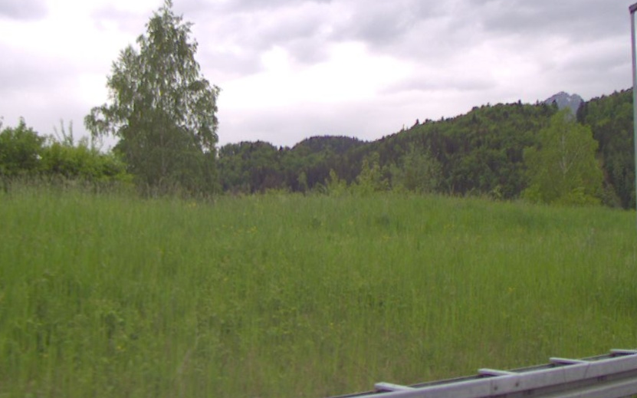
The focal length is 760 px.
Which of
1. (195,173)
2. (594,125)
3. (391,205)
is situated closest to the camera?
(391,205)

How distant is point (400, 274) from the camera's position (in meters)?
9.69

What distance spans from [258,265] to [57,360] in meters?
3.38

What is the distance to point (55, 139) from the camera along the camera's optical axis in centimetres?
1944

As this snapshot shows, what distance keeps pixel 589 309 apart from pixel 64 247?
6.71 meters

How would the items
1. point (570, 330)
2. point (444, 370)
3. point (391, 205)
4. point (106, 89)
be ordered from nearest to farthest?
point (444, 370)
point (570, 330)
point (391, 205)
point (106, 89)

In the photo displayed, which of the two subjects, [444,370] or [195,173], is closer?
[444,370]

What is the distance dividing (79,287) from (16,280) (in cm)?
62

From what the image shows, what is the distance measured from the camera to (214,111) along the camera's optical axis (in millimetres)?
38116

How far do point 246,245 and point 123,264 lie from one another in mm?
2439

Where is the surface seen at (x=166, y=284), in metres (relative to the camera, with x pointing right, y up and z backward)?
(-1.45, -0.79, -7.13)

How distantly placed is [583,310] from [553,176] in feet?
162

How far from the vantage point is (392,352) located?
7.55 meters

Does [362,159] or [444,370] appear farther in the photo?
[362,159]

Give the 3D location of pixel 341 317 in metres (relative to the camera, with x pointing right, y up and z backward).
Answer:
(0.24, -1.24, -8.30)

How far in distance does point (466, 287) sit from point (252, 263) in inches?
104

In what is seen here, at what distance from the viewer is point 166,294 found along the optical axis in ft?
23.3

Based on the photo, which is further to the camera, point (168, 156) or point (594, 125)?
point (594, 125)

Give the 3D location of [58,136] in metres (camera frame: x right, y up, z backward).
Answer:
(-7.35, 1.73, -20.96)

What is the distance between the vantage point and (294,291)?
8.57 metres

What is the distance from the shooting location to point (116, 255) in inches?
312

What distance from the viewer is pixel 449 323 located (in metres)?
8.46

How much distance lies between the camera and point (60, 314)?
6.05 meters
